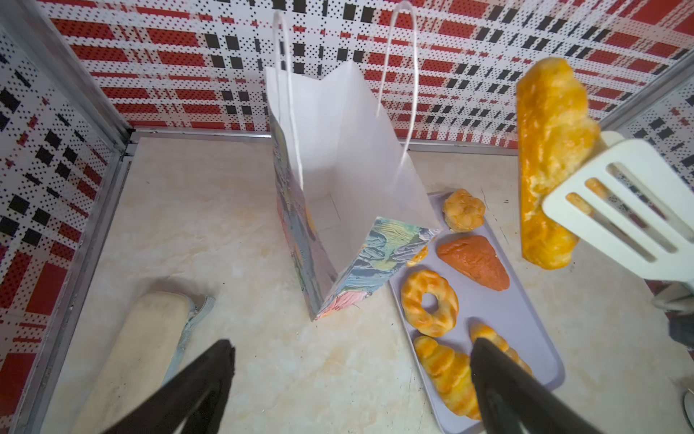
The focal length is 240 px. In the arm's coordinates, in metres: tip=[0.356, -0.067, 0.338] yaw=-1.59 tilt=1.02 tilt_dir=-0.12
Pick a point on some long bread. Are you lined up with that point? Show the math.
Long bread: at (548, 161)
Where the gripper would land if lowered vertically: (313, 368)
Error right in the image ≈ 0.119 m
Error up in the image ≈ 0.097 m
Image right, in the arm's axes = (cos(yaw), sin(yaw)) = (cos(-1.59), sin(-1.59)) = (-0.019, -1.000)
Image up, in the arm's axes = (-sin(yaw), cos(yaw)) = (1.000, -0.019)
Move = error right × image right + error up × image up = 0.119 × (-0.019, -1.000) + 0.097 × (1.000, -0.019) = (0.095, -0.121) m
New position = tip + move = (0.356, -0.067) + (0.095, -0.121) = (0.451, -0.188) m
Distance to move = √(0.095² + (-0.121)²) = 0.154 m
Lined up (within 0.02 m)? 0.154 ≥ 0.02, so no
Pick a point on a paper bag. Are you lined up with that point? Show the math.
Paper bag: at (338, 150)
Where the gripper would land if lowered vertically: (313, 368)
Error right in the image ≈ 0.010 m
Error up in the image ≈ 0.263 m
Image right, in the arm's axes = (cos(yaw), sin(yaw)) = (cos(-1.59), sin(-1.59)) = (-0.019, -1.000)
Image up, in the arm's axes = (-sin(yaw), cos(yaw)) = (1.000, -0.019)
Move = error right × image right + error up × image up = 0.010 × (-0.019, -1.000) + 0.263 × (1.000, -0.019) = (0.263, -0.015) m
New position = tip + move = (0.356, -0.067) + (0.263, -0.015) = (0.619, -0.082) m
Distance to move = √(0.263² + (-0.015)²) = 0.263 m
Lined up (within 0.02 m)? 0.263 ≥ 0.02, so no
